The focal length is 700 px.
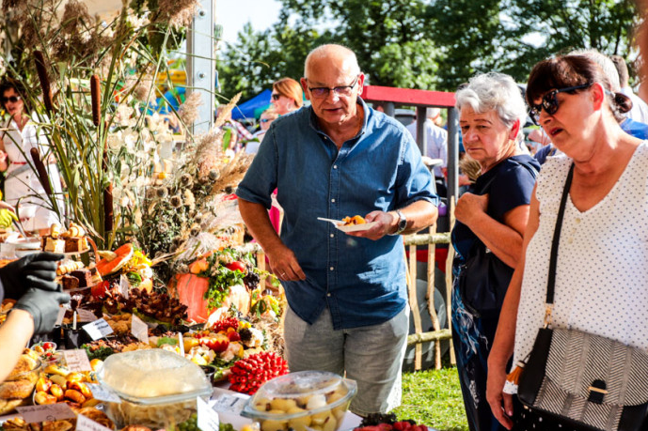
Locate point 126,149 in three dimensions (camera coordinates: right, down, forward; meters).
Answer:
(-1.02, -0.35, 3.76)

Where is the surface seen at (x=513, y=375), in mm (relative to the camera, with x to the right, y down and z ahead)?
(579, 490, 2132)

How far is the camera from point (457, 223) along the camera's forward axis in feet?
9.49

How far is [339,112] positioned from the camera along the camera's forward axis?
9.60ft

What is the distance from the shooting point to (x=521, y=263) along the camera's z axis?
225 centimetres

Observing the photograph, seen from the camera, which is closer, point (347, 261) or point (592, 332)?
point (592, 332)

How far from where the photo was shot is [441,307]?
5.41m

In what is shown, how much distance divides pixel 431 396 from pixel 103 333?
2.58 metres

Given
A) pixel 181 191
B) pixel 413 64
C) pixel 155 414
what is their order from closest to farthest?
pixel 155 414
pixel 181 191
pixel 413 64

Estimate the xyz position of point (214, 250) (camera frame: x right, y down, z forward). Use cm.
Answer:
(-52, 17, 347)

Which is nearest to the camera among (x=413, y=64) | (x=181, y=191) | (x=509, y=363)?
(x=509, y=363)

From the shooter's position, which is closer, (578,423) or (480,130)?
(578,423)

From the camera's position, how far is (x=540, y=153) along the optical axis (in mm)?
3895

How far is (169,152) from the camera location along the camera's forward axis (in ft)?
14.1

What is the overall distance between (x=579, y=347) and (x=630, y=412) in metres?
0.21

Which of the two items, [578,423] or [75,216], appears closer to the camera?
[578,423]

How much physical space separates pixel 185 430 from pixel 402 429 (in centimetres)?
51

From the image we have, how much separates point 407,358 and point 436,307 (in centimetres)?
44

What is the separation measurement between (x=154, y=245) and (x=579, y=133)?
2340 mm

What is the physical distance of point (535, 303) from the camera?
2098mm

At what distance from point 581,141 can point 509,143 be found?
825 millimetres

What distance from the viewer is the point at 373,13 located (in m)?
22.9

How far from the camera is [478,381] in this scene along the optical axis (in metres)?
2.86
